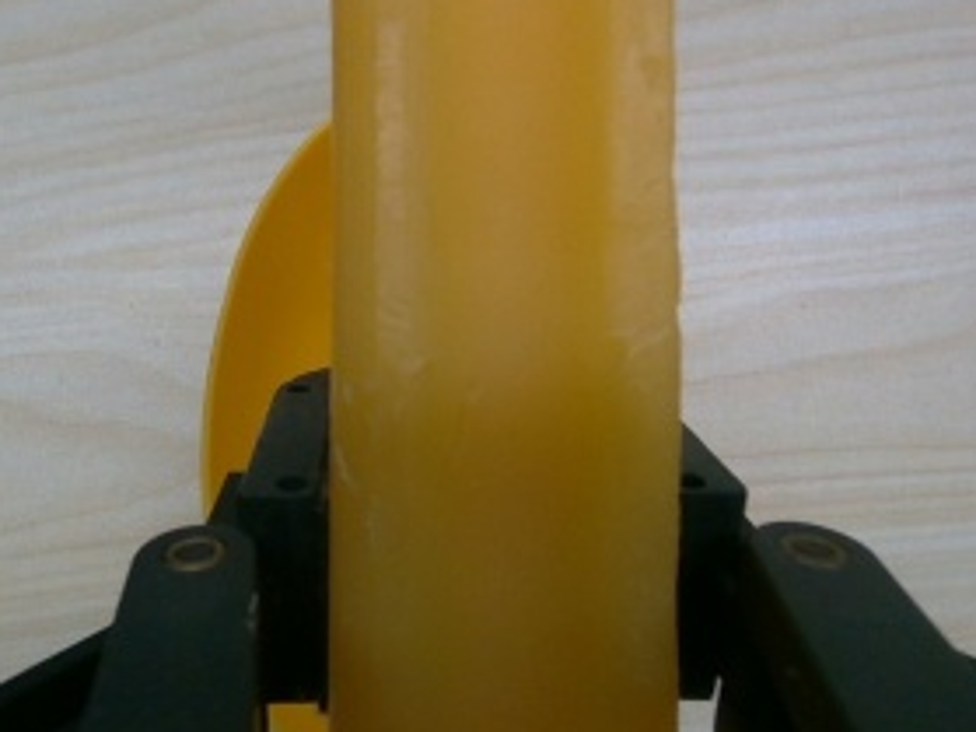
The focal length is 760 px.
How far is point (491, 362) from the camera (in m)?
0.07
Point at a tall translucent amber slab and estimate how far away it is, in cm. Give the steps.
Position in the image: (505, 260)
Edges: (335, 374), (678, 375)
Apparent span = √((678 - 335)² + (375 - 374)²) = 343 px
Actual span ≈ 3.1 cm
Depth = focal length · actual span / apparent span = 760 · 3.1 / 343 = 6.9 cm
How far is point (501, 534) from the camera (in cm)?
6.6
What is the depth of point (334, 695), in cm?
7.4
